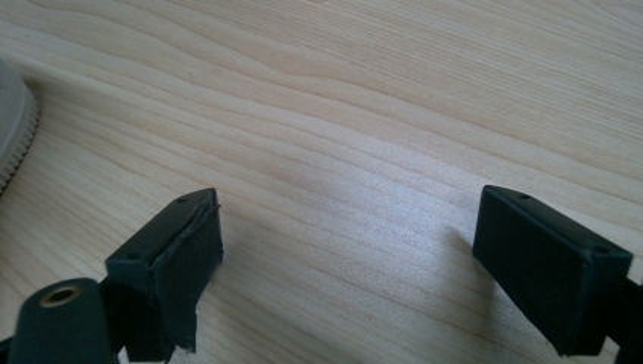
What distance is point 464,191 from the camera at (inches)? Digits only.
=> 4.6
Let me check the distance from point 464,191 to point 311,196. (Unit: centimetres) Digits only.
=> 5.4
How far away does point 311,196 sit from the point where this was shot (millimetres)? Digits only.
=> 115
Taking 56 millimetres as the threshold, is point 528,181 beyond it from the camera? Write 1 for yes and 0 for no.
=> 1
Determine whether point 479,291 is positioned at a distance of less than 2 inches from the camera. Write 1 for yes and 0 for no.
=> 0
